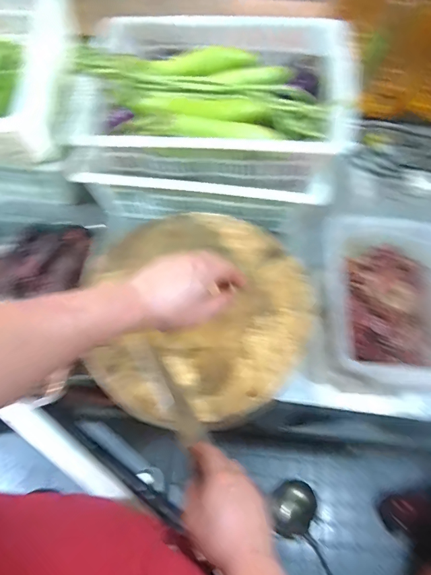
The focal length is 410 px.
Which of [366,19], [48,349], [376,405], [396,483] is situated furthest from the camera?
[396,483]

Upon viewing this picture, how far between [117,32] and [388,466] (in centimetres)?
149.0

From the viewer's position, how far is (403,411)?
0.765 metres

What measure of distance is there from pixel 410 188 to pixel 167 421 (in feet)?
2.716

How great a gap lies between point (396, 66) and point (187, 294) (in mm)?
993

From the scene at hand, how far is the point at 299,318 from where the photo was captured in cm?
72.6

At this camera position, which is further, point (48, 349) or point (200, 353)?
point (200, 353)

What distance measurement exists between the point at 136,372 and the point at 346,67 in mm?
765

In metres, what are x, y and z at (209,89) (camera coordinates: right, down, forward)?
(-0.012, -0.380, 0.782)

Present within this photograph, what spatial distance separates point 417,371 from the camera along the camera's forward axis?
27.86 inches

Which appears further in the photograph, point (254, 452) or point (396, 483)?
point (254, 452)

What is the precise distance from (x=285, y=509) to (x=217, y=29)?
1182 mm

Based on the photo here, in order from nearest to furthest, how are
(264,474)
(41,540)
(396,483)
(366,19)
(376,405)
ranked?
1. (41,540)
2. (376,405)
3. (366,19)
4. (396,483)
5. (264,474)

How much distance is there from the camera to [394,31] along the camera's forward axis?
99.7 centimetres

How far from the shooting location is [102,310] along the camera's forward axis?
37.7 cm

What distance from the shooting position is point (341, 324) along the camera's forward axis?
2.403 feet

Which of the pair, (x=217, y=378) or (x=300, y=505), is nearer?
(x=217, y=378)

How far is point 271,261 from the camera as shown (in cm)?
78.4

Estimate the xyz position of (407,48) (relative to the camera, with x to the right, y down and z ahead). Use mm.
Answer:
(479, -599, 1020)

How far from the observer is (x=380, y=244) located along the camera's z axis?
0.832 metres

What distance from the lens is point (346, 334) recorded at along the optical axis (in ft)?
2.382

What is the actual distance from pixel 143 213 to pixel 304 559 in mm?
1212

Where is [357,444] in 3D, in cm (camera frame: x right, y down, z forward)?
(51.4, 56.7, 147.2)
